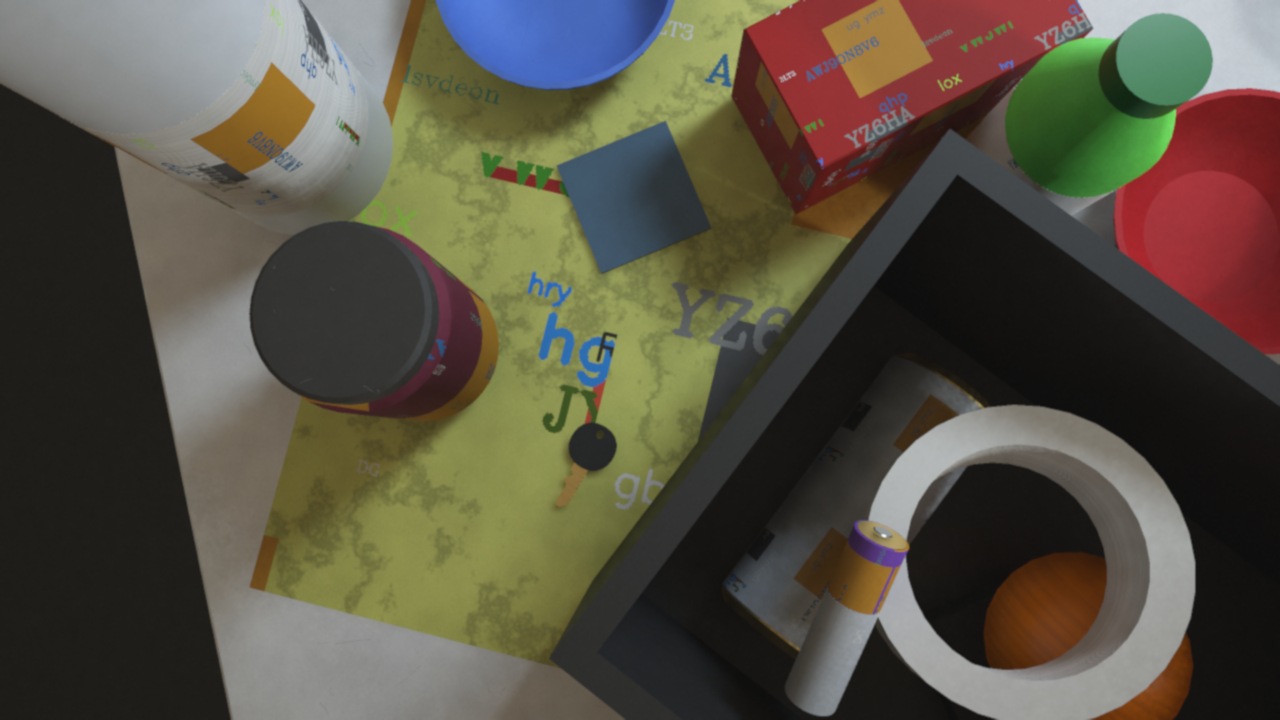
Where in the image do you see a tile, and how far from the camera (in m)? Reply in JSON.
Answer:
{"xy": [633, 197], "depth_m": 0.475}

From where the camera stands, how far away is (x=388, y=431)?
470mm

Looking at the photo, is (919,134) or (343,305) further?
(919,134)

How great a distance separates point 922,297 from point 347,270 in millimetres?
241

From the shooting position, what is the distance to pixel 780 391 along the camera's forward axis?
0.297 meters

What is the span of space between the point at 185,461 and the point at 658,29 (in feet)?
0.986

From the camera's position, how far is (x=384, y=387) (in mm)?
342

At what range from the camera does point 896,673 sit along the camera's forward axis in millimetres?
451

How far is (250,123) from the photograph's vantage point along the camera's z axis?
0.350 m

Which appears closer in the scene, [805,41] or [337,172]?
[805,41]

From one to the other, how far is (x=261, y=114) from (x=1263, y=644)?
47.8 centimetres

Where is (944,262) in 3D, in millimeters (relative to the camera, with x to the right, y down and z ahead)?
(115, -37, 376)

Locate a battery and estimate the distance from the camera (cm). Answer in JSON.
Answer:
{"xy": [845, 617], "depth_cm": 31.7}

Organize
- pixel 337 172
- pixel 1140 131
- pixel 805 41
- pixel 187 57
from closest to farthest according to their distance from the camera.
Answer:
pixel 187 57
pixel 1140 131
pixel 805 41
pixel 337 172

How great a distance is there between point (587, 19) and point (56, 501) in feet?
3.395

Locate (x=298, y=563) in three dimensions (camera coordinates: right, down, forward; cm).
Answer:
(-16.0, 9.5, 46.6)

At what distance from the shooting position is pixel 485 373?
0.448 metres

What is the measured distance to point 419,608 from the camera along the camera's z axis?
18.20 inches

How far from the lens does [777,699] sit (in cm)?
45.1
